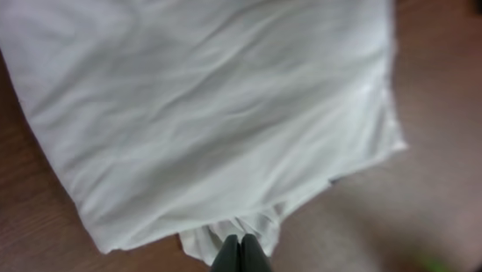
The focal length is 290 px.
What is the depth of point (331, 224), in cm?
24.5
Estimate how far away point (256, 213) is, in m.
0.204
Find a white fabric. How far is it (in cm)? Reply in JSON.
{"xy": [209, 113], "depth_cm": 17.7}
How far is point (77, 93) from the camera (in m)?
0.151
